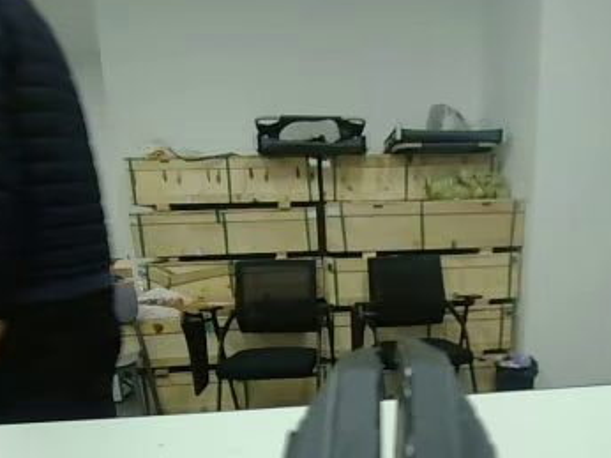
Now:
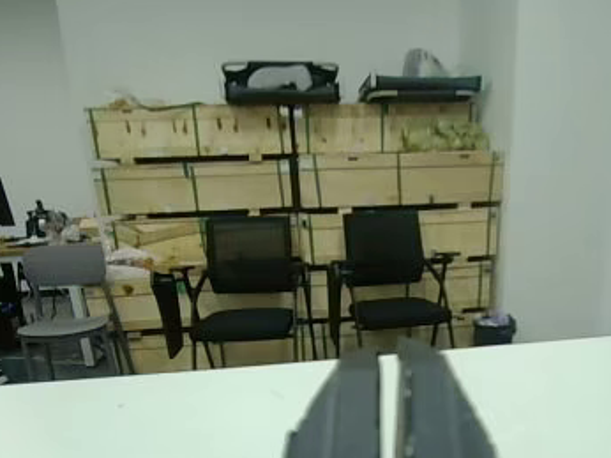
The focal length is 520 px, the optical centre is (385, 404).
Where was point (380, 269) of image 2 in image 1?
[403, 311]
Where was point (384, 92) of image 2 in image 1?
[408, 144]
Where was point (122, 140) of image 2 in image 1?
[159, 188]
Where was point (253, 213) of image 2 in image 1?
[280, 256]
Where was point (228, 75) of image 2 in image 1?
[261, 128]
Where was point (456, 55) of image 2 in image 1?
[478, 109]
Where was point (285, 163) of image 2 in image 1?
[312, 210]
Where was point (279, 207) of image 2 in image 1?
[306, 251]
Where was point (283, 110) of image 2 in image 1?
[312, 161]
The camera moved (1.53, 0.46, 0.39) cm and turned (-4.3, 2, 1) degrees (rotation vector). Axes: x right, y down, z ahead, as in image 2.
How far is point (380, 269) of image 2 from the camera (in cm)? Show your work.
Match in image 1: (403, 311)
Lens distortion: small
With the camera's turn undone = (403, 311) rotated by (4.3, -2, -1) degrees = (383, 270)
Shift in x = 383 - 380 = 3 px, too small to triangulate
Estimated depth ~ 288.6 cm
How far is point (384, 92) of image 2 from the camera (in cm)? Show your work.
Match in image 1: (408, 144)
Lens distortion: small
With the camera's turn undone = (408, 144) rotated by (4.3, -2, -1) degrees = (385, 93)
Shift in x = 385 - 384 = 1 px, too small to triangulate
Estimated depth ~ 304.0 cm
